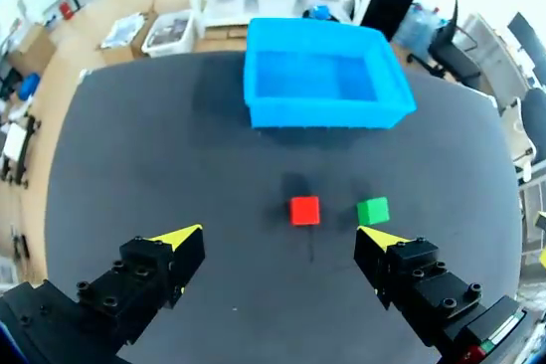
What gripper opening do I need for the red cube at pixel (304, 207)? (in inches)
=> 1.2
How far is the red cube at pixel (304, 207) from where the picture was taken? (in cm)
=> 22.9
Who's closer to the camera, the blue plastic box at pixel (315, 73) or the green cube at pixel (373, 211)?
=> green cube
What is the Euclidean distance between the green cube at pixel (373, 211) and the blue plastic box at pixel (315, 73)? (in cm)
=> 23.5
